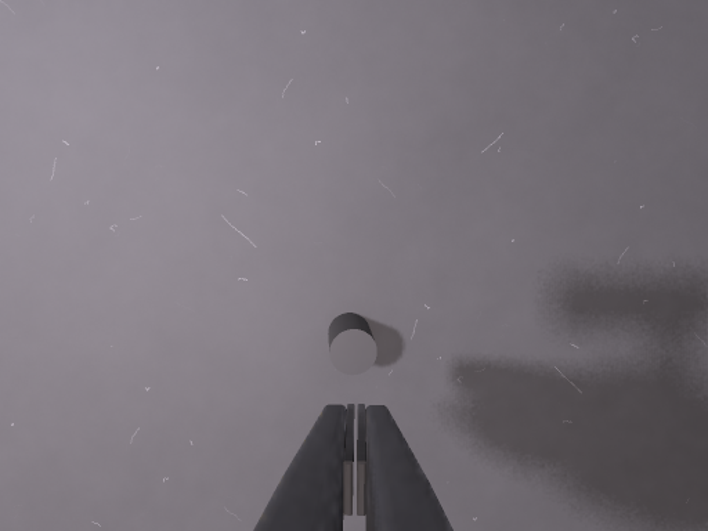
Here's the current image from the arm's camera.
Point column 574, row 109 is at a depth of 22.9 cm.
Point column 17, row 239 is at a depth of 22.1 cm.
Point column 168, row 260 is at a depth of 22.7 cm.
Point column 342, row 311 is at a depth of 23.6 cm.
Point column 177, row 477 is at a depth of 24.3 cm.
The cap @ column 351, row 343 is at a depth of 21.0 cm.
